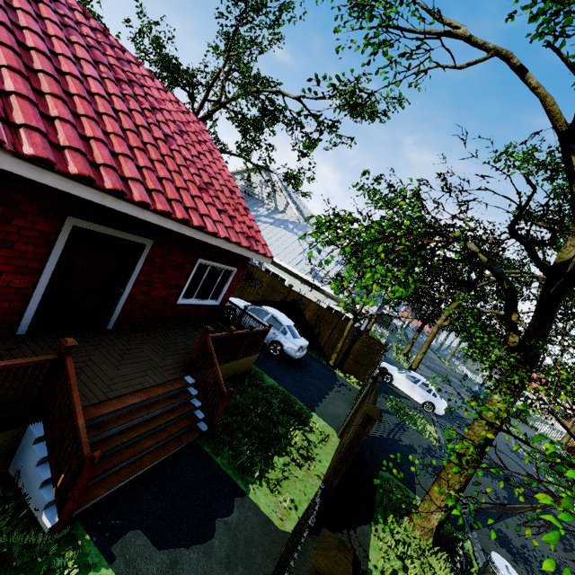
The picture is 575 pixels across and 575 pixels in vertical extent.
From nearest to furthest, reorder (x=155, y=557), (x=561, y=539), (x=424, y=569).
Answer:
(x=155, y=557) → (x=424, y=569) → (x=561, y=539)

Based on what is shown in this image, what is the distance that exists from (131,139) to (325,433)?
9.06 meters

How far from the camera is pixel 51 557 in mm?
3205

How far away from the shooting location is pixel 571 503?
3.54ft

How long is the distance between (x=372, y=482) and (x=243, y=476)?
405cm

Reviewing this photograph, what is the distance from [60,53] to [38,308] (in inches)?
176

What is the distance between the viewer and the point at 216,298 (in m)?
9.59

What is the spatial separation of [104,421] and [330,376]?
1058 centimetres

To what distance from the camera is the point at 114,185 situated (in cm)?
437

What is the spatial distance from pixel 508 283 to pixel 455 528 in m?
6.76

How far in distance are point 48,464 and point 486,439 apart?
8.09 meters

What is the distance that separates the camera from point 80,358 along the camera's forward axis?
5.11m

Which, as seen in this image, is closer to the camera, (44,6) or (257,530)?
(257,530)

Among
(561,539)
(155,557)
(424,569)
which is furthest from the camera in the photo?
(561,539)

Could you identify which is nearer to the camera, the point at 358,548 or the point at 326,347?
the point at 358,548

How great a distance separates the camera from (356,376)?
15320 millimetres

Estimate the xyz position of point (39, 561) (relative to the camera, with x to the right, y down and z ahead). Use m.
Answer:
(-2.70, 2.98, 3.12)

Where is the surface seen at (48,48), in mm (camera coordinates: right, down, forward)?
(-4089, -4074, 4910)

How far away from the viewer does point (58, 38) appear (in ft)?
17.1

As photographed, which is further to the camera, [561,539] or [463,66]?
[561,539]

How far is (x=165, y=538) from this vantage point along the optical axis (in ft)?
13.0

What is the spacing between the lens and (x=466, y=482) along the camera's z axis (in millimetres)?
6574

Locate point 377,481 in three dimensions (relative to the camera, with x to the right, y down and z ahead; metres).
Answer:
(1.02, 2.19, 3.26)
